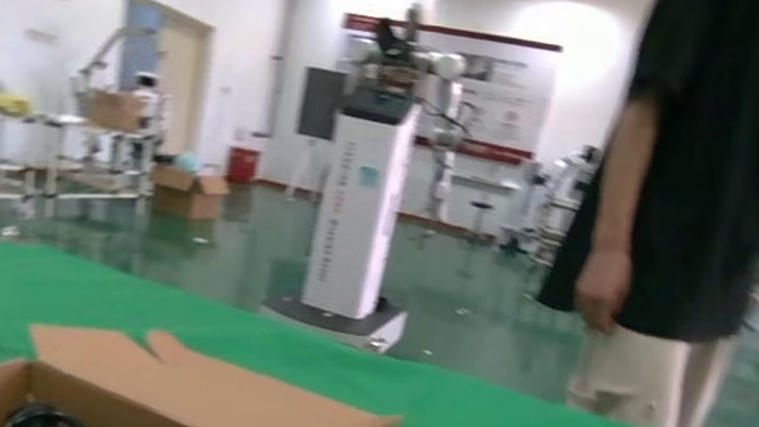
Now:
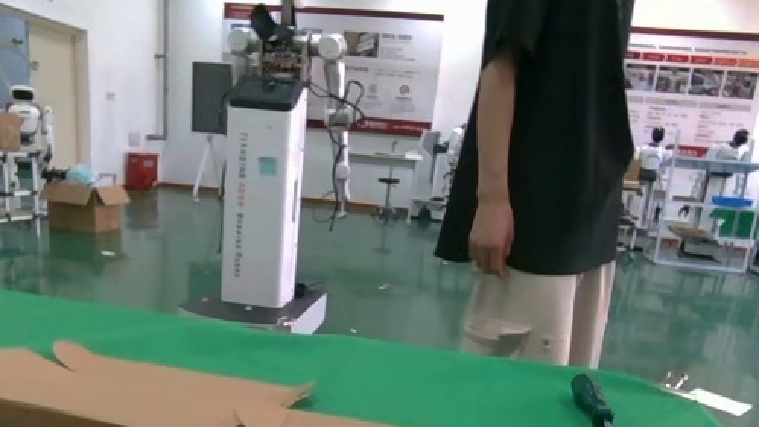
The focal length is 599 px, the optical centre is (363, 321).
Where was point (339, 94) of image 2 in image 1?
[450, 115]
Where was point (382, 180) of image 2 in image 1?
[475, 203]
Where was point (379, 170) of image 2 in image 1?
[473, 194]
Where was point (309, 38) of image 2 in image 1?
[429, 56]
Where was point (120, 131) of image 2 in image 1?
[229, 125]
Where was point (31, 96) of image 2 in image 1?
[154, 83]
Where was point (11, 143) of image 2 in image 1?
[130, 125]
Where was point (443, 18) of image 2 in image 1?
[562, 50]
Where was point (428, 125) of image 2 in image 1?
[529, 154]
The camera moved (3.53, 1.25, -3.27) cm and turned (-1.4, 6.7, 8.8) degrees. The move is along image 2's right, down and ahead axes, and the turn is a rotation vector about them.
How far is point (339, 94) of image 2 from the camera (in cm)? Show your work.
Same point in image 1: (450, 115)
Lens distortion: small
With the camera's turn undone = (450, 115) rotated by (1.4, -6.7, -8.8) degrees = (346, 94)
Shift in x = 346 − 339 = 7 px, too small to triangulate
Depth by eye ≈ 268.1 cm
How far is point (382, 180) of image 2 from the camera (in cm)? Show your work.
Same point in image 1: (475, 203)
Lens distortion: small
With the camera's turn undone = (475, 203) rotated by (1.4, -6.7, -8.8) degrees = (384, 179)
Shift in x = 384 − 382 = 2 px, too small to triangulate
Depth by eye ≈ 660.7 cm
